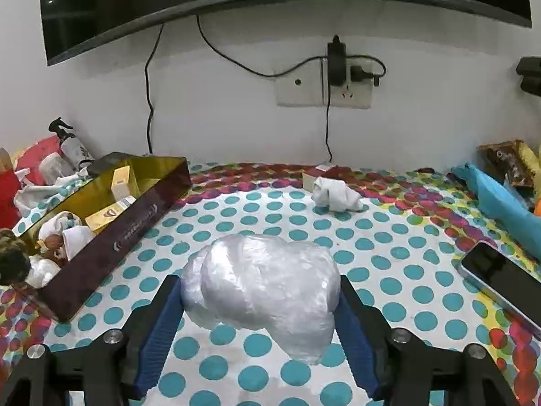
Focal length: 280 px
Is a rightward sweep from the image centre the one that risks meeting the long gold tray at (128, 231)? No
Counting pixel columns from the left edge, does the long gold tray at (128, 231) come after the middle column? No
